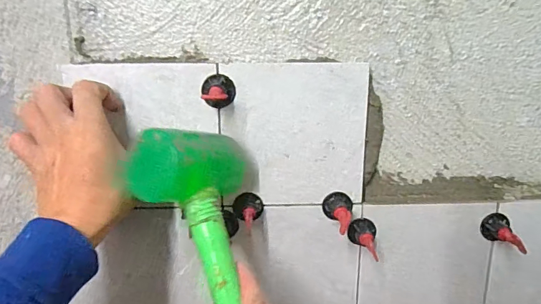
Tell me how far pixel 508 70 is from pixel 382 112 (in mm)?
138

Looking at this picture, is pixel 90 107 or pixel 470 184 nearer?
pixel 90 107

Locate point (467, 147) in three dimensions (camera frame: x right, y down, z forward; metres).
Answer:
(0.218, -0.004, 0.449)

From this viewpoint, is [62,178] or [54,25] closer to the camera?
[62,178]

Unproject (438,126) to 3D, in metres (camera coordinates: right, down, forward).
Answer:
(0.183, -0.027, 0.443)

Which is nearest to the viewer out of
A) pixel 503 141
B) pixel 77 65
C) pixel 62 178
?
pixel 62 178

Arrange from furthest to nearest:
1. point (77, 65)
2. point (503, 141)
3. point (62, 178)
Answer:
point (503, 141), point (77, 65), point (62, 178)

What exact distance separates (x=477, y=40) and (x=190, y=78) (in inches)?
11.57

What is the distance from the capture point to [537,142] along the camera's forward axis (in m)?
0.452

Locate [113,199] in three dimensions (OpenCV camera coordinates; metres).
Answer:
(-0.128, 0.039, 0.330)

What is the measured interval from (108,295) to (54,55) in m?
0.264

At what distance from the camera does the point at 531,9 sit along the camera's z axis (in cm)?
41.3

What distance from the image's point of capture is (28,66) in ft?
1.339

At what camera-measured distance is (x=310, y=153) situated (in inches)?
16.66

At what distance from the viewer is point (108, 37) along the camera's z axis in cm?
40.3

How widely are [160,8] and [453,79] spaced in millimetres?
308

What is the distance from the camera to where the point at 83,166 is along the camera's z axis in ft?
1.075

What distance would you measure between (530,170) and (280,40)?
1.040 feet

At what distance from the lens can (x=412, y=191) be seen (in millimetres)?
459

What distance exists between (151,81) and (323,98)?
0.558 feet

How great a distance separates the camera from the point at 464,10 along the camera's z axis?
0.410 meters

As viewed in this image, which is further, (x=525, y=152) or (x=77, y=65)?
(x=525, y=152)

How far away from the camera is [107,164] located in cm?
33.5
